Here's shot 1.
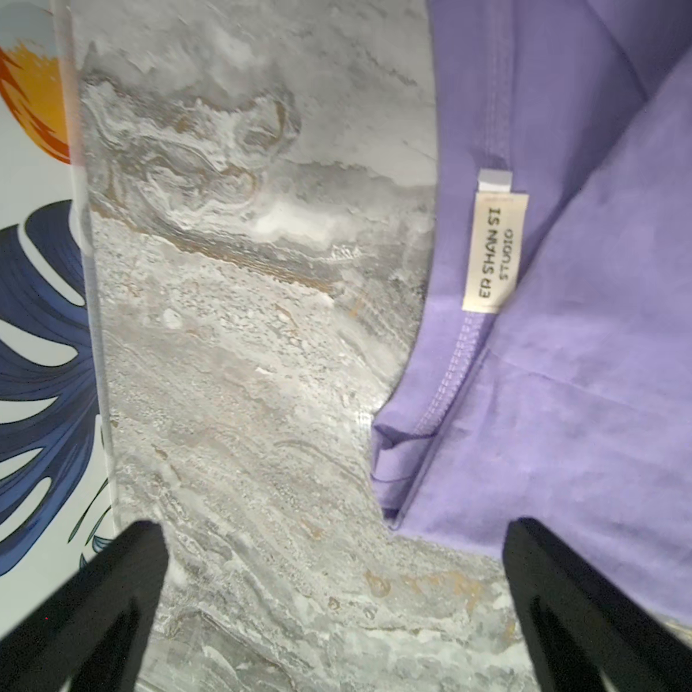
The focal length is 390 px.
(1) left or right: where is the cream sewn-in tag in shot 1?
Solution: right
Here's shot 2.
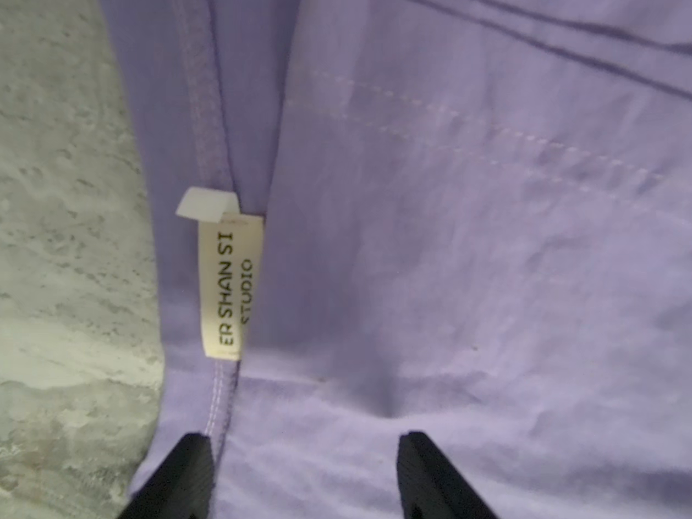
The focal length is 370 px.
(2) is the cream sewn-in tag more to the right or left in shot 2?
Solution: left
